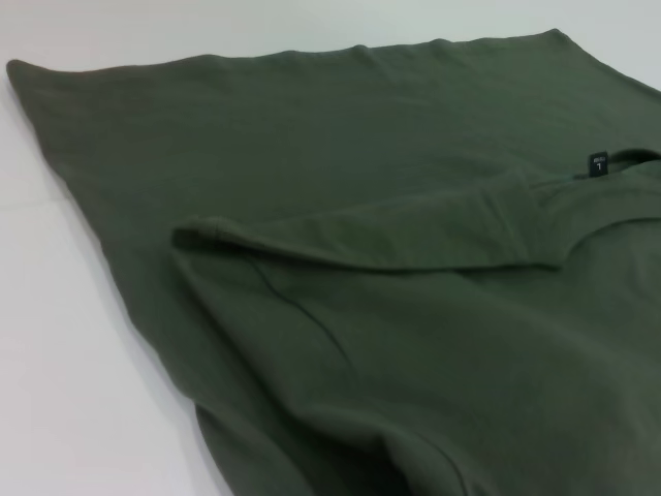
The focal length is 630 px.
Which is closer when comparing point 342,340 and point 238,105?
point 342,340

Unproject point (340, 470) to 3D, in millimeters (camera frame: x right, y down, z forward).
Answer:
(6, 78, 227)

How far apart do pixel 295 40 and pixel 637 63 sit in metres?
0.355

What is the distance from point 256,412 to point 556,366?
138 mm

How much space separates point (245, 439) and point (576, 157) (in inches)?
13.14

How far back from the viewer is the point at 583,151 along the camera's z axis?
46.2cm

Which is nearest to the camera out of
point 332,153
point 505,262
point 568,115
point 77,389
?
point 77,389

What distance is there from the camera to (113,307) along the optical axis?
10.70 inches

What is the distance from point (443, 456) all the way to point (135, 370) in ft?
0.402

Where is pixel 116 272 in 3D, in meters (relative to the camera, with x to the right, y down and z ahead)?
(-0.094, 0.009, 0.287)

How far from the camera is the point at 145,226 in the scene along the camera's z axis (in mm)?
315

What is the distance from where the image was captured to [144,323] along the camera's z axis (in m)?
0.266

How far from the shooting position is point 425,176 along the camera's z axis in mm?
399

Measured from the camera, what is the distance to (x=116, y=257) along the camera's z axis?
0.964ft

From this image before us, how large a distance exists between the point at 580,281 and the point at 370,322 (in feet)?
0.420

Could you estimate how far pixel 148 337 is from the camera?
0.260 meters

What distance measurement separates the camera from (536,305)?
31.7cm

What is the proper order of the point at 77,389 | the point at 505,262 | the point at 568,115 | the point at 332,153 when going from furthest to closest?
the point at 568,115
the point at 332,153
the point at 505,262
the point at 77,389

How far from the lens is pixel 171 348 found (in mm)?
258

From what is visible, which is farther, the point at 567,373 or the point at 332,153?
the point at 332,153

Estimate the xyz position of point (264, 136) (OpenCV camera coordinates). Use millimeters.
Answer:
(-38, -74, 404)

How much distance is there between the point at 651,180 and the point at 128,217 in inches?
13.81

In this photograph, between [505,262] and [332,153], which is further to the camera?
[332,153]
